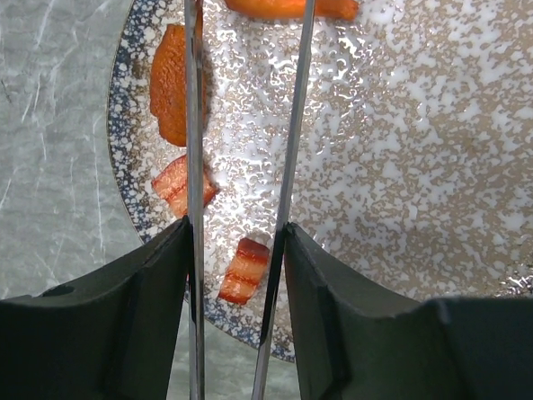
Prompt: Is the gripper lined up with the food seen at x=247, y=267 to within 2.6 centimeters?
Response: no

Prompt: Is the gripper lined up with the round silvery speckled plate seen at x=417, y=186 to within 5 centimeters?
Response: no

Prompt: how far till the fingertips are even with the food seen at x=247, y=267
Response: about 1.1 centimeters

